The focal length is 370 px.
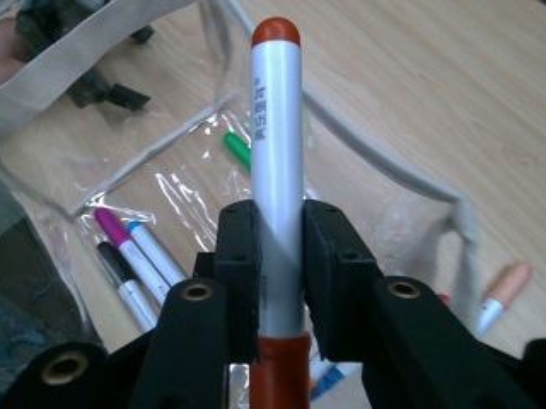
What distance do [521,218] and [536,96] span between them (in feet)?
0.473

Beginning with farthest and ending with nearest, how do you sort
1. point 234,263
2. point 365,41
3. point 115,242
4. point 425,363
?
1. point 365,41
2. point 115,242
3. point 234,263
4. point 425,363

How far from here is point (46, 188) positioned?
0.355m

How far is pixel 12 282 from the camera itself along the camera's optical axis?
36.2 cm

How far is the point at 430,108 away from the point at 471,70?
7.0 centimetres

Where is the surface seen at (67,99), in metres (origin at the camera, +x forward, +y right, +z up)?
(0.393, -0.227, 0.116)

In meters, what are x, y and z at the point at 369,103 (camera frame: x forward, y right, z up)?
(0.400, 0.101, 0.107)

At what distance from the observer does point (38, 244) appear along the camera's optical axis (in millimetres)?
351

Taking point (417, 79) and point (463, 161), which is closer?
point (463, 161)

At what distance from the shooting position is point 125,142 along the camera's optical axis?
0.375 meters

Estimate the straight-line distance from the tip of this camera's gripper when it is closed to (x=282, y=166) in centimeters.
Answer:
1.9

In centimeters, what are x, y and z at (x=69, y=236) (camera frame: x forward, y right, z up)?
(33.9, -19.4, -3.0)

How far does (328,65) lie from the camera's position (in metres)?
0.416

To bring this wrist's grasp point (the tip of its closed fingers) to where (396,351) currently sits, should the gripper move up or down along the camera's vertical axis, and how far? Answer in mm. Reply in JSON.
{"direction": "down", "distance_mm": 18}

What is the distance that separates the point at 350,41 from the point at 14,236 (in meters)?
0.425

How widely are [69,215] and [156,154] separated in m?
0.103

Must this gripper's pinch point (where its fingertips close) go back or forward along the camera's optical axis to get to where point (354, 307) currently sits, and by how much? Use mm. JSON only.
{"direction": "back", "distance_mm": 34}

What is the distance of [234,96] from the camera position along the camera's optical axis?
397 mm

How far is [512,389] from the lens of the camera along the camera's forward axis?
5.2cm

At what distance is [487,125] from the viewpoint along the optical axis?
39.3 cm

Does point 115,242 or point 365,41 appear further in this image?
point 365,41

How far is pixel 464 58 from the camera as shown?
1.387ft

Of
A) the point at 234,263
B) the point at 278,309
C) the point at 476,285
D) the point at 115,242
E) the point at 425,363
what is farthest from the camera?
the point at 115,242

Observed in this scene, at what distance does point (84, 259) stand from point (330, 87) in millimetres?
305

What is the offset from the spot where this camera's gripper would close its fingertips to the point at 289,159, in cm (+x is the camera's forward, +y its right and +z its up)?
(0.6, 0.4, 2.1)

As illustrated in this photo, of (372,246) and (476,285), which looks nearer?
(476,285)

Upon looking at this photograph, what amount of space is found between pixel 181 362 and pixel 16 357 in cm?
35.2
